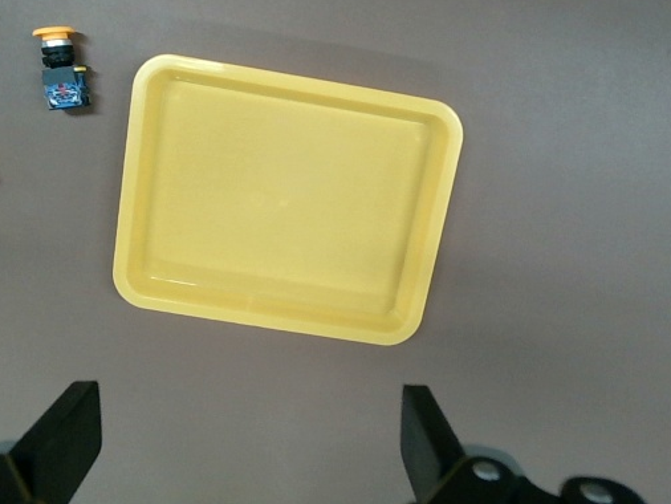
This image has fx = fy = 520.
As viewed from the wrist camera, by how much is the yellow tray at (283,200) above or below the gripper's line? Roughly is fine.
Moving 1 inch up aligns it.

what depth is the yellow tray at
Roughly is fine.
It's 22 inches away.

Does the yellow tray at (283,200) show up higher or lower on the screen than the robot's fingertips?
The yellow tray at (283,200) is higher in the photo.

